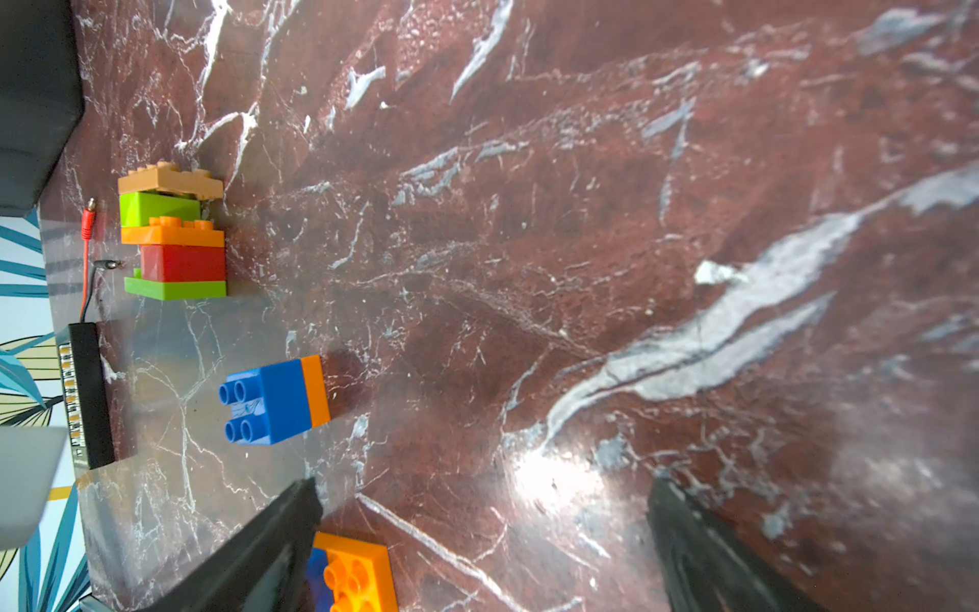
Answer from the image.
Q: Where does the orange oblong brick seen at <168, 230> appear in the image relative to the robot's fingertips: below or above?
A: In the image, the orange oblong brick seen at <168, 230> is above the robot's fingertips.
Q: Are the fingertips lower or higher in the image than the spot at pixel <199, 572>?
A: In the image, the fingertips appear higher than the spot at pixel <199, 572>.
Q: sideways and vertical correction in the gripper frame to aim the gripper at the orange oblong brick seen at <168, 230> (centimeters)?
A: Move 17.7 cm to the left and 3.4 cm up.
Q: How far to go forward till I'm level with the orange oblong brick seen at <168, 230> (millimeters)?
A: I'd say 124 mm.
